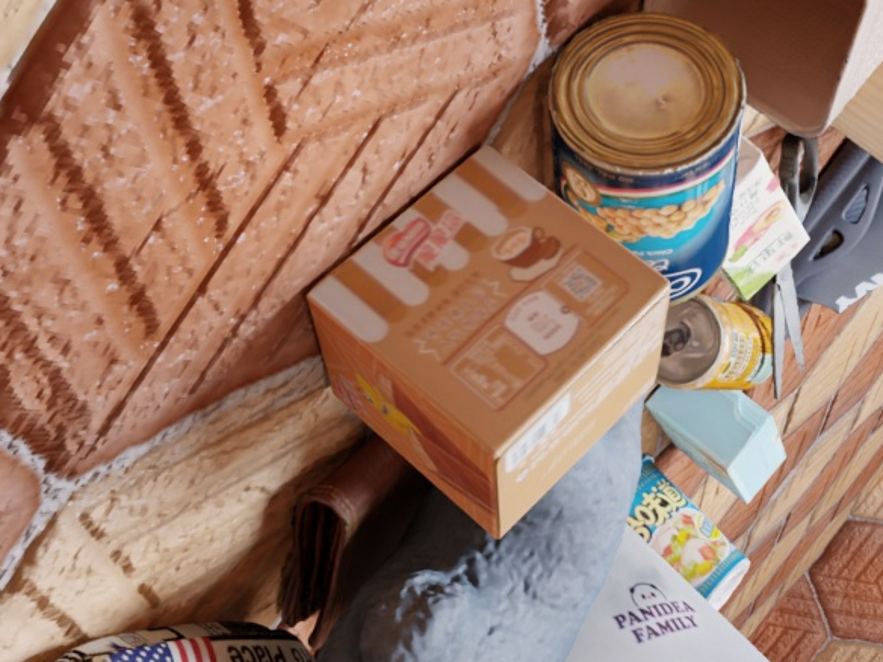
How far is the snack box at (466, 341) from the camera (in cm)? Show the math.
Endpoints: (595, 227), (384, 441)
Physical span ≈ 11.2 cm
Apparent span = √((595 - 384)² + (441 - 227)²) = 301 px
Focal length ≈ 1390 px
Depth = focal length × physical span / apparent span = 1390 × 11.2 / 301 = 51.7 cm
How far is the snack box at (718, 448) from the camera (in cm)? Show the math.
Endpoints: (659, 385), (771, 475)
Physical span ≈ 10.4 cm
Apparent span = √((771 - 659)² + (475 - 385)²) = 144 px
Depth = focal length × physical span / apparent span = 1390 × 10.4 / 144 = 100.4 cm
